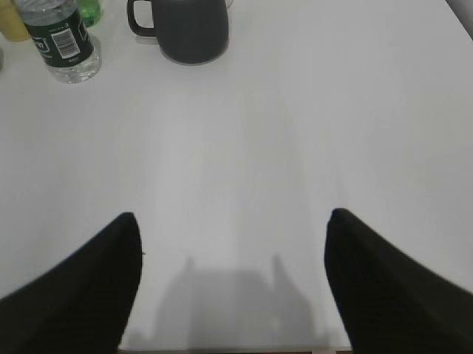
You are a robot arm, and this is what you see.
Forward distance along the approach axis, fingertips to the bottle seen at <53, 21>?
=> 11.4 in
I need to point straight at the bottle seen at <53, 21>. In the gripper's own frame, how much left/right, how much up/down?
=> 6.8 in left and 2.0 in up
